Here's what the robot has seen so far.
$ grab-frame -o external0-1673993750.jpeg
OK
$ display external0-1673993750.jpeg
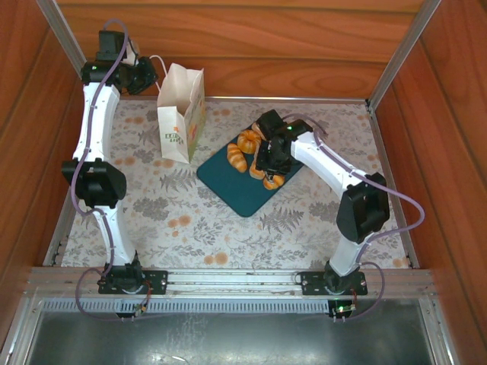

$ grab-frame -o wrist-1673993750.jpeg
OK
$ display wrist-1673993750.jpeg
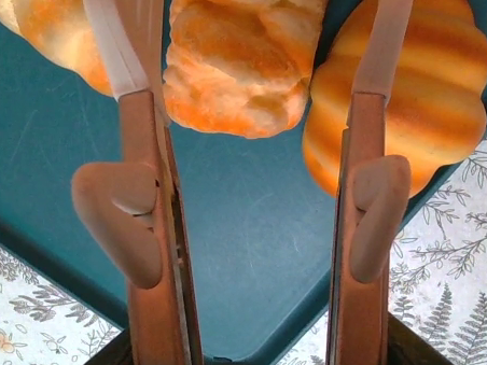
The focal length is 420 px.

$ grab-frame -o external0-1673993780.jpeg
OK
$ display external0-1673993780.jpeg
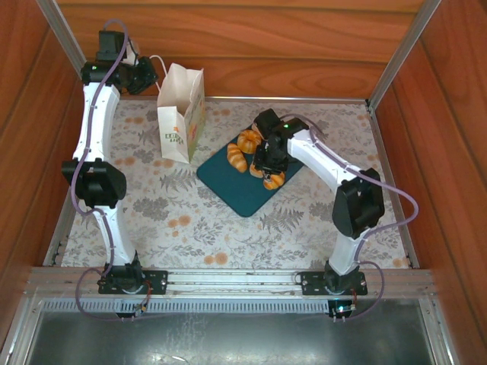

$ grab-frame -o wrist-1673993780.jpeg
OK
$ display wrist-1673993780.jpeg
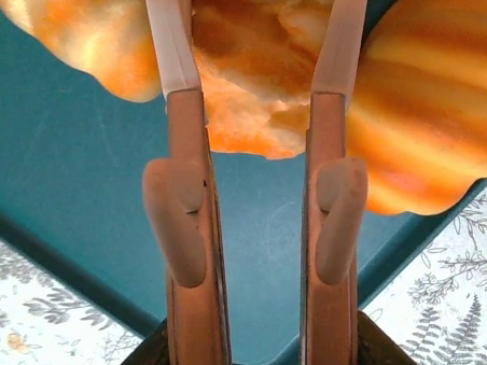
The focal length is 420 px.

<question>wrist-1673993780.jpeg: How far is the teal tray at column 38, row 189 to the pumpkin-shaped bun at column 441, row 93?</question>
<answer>around 20.9 cm</answer>
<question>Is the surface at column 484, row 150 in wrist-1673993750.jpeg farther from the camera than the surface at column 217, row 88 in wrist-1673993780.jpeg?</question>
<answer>yes</answer>
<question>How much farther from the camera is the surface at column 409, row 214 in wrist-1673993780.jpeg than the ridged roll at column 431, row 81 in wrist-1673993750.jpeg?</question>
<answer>5.1 cm</answer>
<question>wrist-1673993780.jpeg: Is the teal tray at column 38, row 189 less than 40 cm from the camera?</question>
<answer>yes</answer>
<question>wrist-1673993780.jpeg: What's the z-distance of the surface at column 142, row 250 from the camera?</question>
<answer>around 23.3 cm</answer>
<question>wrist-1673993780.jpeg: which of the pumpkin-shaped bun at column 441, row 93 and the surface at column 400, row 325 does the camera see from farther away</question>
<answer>the surface at column 400, row 325</answer>
